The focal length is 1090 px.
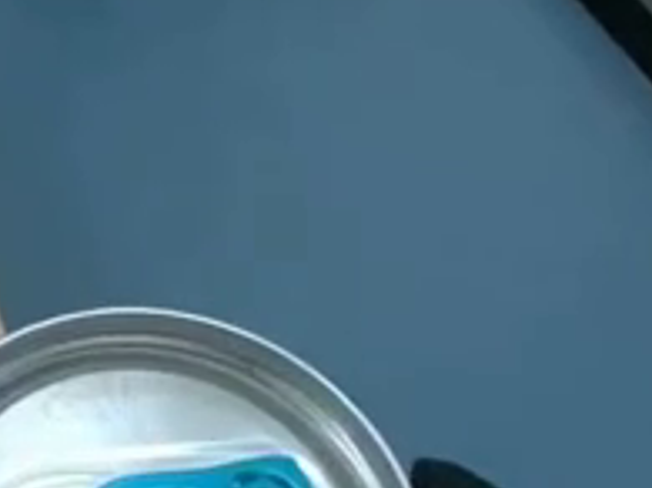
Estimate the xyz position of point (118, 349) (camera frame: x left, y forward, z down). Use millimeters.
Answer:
(20, 105, 10)

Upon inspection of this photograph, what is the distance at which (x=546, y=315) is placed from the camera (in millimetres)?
364

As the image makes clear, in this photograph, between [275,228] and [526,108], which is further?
[526,108]

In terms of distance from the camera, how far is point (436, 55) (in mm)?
428

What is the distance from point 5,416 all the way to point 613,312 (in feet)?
0.979

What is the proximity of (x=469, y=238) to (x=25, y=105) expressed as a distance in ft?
0.498

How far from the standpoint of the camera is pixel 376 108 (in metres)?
0.402

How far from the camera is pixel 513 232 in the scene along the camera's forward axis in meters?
0.383

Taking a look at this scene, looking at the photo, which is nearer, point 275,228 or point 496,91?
point 275,228

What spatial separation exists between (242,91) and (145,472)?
299 millimetres

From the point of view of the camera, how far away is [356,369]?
0.331 m

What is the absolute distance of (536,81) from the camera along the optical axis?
432mm

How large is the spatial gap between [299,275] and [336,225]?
2.5 centimetres

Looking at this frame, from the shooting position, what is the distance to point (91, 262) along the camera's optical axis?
32.7 centimetres

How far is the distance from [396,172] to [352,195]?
0.020 metres

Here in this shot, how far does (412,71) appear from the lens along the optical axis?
41.8cm

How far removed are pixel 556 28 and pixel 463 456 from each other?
7.80 inches

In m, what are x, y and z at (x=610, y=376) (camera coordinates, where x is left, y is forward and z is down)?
(-0.083, 0.357, 0.041)

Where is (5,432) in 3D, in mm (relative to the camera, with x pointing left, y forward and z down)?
(30, 97, 17)

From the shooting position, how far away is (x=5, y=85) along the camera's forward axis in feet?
1.185
